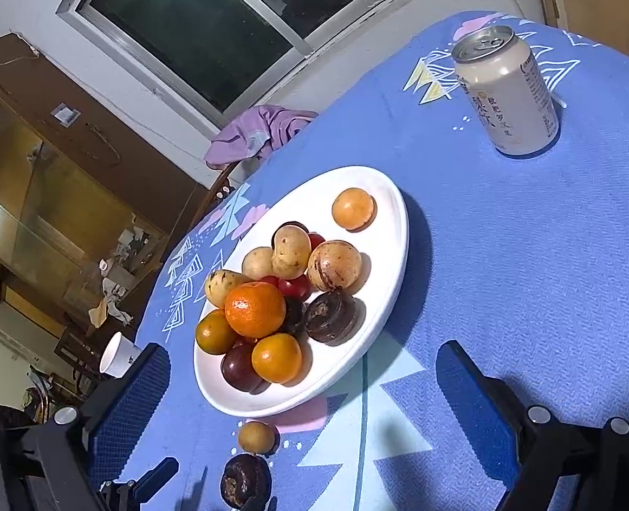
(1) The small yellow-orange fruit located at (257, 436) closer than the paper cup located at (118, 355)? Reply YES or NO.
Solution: YES
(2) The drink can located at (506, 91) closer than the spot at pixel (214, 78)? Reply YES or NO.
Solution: YES
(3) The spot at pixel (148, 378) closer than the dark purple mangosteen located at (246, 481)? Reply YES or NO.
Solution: YES
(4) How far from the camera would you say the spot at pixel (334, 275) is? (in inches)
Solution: 9.7 inches
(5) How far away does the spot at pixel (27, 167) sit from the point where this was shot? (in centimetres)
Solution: 103.4 centimetres
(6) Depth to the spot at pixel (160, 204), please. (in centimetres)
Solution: 132.6 centimetres
